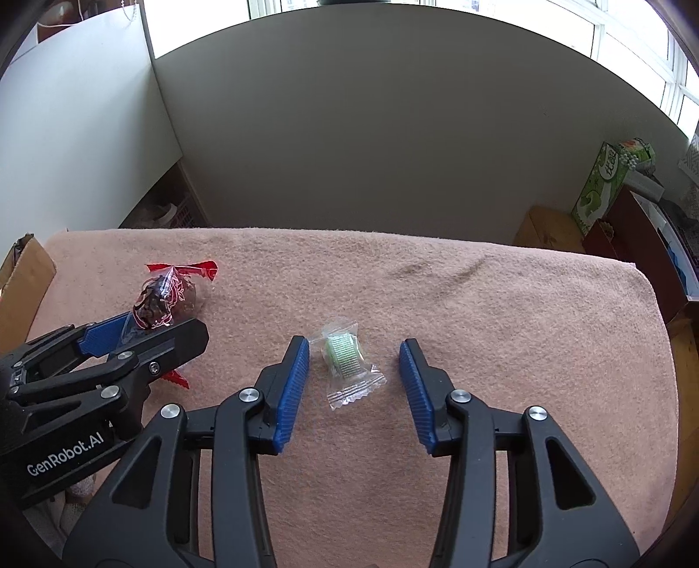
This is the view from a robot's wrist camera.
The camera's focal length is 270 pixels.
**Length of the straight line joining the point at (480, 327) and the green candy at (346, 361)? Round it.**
7 centimeters

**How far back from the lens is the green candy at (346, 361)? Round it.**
12 centimeters

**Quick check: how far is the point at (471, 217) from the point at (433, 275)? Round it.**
60 centimeters

